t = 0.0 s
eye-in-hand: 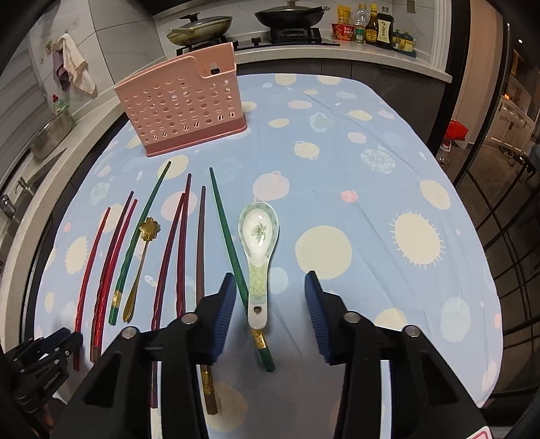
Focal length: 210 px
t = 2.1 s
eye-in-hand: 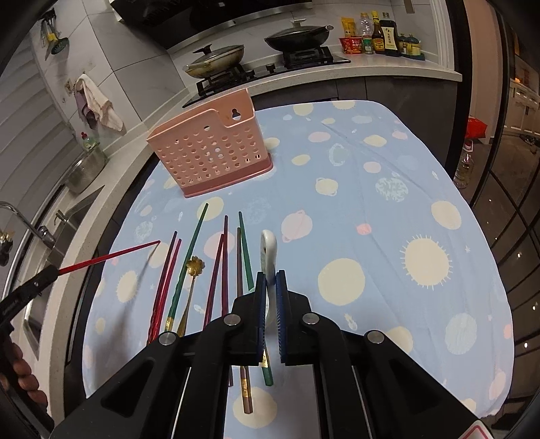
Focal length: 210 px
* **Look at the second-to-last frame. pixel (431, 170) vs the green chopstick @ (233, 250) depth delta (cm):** 4
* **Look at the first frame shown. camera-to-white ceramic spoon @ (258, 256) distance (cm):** 18
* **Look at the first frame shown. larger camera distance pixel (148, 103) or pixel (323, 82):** pixel (323, 82)
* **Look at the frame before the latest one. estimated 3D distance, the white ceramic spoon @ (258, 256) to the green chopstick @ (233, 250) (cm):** 3
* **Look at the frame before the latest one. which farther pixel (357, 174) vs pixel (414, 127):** pixel (414, 127)
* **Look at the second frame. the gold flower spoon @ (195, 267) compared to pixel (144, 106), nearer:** gold flower spoon @ (195, 267)
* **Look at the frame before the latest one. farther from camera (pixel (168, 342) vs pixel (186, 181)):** pixel (186, 181)
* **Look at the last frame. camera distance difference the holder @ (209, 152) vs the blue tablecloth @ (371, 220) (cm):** 8
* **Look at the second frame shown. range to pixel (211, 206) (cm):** 35
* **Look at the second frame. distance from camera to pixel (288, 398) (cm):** 15
